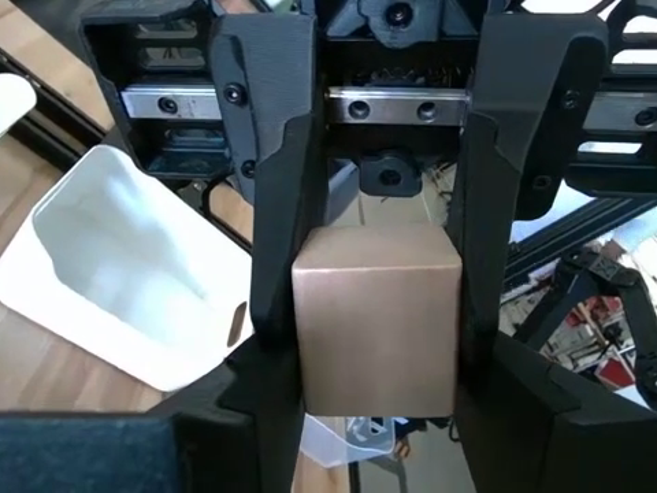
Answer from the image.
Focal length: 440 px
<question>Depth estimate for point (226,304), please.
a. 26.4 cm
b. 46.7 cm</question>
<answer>b</answer>
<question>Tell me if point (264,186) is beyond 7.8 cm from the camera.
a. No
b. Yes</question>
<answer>b</answer>
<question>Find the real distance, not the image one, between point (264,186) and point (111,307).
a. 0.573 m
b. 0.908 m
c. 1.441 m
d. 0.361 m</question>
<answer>d</answer>
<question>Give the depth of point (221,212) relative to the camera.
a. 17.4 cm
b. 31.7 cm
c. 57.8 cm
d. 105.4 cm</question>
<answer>c</answer>
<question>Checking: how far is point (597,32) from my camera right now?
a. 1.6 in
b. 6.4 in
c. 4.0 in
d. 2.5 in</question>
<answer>c</answer>
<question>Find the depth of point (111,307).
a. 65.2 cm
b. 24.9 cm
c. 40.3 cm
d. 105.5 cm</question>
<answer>c</answer>
